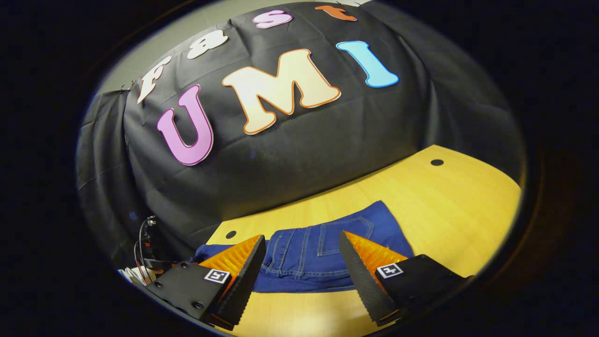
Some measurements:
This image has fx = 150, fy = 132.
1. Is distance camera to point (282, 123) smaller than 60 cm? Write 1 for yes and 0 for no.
1
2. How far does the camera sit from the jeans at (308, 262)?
25.2 cm.
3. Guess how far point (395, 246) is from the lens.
20.0 cm.
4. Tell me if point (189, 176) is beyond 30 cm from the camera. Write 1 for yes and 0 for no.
1
